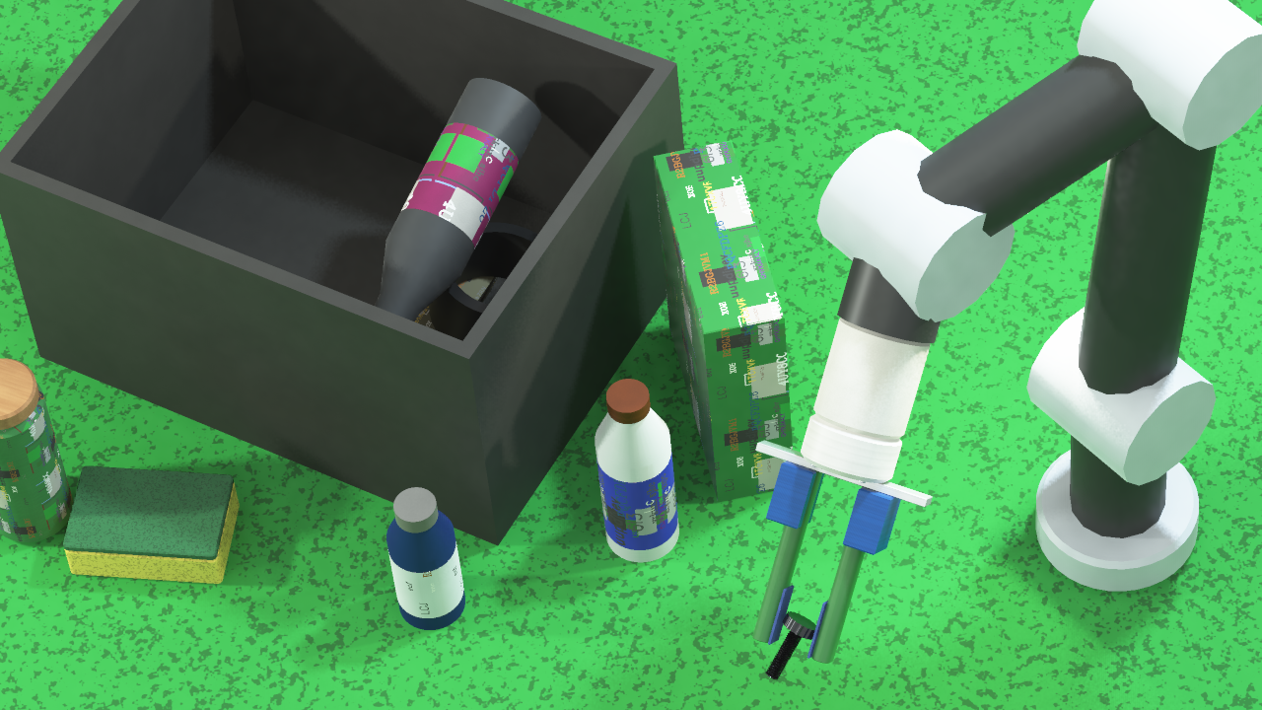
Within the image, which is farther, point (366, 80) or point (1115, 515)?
point (366, 80)

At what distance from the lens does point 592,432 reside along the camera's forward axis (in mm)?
3250

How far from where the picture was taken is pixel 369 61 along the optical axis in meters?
3.349

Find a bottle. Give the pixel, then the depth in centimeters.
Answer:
(425,561), 308.4 centimeters

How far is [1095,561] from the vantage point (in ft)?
10.194

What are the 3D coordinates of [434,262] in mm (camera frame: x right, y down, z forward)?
(-141, -66, 3163)

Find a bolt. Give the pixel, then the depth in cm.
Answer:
(791, 642), 293.5 cm

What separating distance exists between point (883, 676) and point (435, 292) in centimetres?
42.5

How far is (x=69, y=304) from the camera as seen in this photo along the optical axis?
324.5cm

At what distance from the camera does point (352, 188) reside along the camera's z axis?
11.178ft

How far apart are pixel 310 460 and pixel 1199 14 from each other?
812 mm

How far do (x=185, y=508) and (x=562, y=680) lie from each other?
0.307 metres

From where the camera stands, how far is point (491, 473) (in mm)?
3131

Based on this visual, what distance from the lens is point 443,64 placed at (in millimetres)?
3302

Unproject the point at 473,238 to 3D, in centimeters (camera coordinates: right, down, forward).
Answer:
(-11.4, -8.4, 318.5)

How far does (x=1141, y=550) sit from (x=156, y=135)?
2.681 ft

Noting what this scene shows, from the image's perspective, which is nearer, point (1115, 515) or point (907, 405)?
point (907, 405)

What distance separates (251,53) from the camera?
3.422 metres

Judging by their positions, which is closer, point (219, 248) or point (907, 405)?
point (907, 405)
